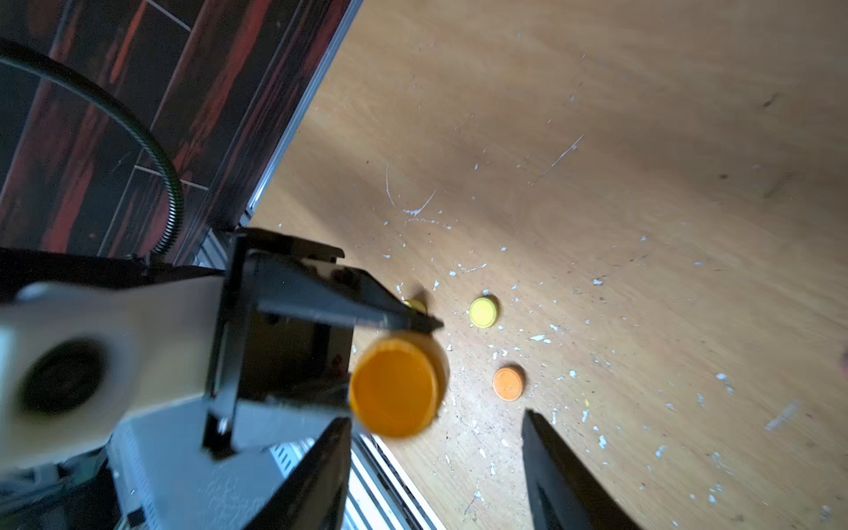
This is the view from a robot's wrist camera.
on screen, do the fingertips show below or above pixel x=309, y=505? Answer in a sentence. In the picture, the fingertips are above pixel x=309, y=505.
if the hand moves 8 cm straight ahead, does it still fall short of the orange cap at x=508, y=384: Yep
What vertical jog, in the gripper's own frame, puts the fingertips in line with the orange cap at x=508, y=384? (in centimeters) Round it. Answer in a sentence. The up/down offset of the orange cap at x=508, y=384 from the tool axis, in the tool frame, is 17 cm down.
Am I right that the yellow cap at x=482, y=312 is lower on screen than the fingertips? Nope.
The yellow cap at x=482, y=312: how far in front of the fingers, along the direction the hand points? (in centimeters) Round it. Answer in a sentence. Moving straight along its axis, the tool tip reaches the level of the yellow cap at x=482, y=312 after 22 cm.
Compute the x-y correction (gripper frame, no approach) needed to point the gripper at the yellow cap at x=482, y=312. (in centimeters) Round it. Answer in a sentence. The sideways and vertical offset from the gripper's axis to the yellow cap at x=482, y=312 is 6 cm to the right and 11 cm down.
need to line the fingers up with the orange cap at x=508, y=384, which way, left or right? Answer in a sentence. Measured against the claw, the orange cap at x=508, y=384 lies right.
